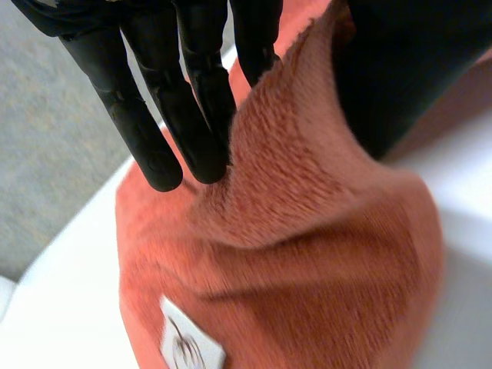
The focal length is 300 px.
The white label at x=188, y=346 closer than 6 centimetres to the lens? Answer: No
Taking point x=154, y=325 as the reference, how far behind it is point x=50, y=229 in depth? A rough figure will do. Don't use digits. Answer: Forty centimetres
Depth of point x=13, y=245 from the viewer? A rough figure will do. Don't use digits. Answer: Fifty-four centimetres
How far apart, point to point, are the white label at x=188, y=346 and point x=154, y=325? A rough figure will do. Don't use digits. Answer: Four centimetres
